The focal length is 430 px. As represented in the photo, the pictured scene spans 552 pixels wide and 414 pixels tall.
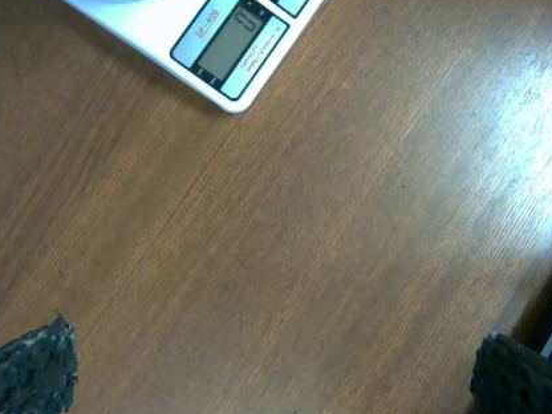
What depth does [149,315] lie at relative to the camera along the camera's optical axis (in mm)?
296

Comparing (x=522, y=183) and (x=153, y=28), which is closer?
(x=153, y=28)

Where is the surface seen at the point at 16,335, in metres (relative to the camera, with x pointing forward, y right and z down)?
(0.292, -0.175, 0.086)

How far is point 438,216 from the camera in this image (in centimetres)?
30.8

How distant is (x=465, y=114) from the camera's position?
31.4 centimetres

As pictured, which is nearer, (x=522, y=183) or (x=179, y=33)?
(x=179, y=33)

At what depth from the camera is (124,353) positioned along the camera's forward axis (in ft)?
0.965

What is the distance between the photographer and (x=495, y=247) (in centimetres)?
30.8

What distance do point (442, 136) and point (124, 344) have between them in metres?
0.268

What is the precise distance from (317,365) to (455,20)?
0.272 metres

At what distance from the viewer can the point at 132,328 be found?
295 millimetres

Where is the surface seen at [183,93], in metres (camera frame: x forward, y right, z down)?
(0.307, -0.066, -0.081)

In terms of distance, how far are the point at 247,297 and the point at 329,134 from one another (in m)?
0.129

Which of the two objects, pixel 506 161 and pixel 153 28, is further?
pixel 506 161

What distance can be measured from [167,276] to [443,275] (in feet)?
0.636

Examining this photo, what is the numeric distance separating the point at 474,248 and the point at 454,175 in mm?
54

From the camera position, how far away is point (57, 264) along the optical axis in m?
0.296

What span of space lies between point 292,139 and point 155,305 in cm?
14.9

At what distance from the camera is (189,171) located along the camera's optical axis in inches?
11.96

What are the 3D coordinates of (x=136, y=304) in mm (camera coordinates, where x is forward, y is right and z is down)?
(297, -96, 67)

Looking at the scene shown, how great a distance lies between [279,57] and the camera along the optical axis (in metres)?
0.297
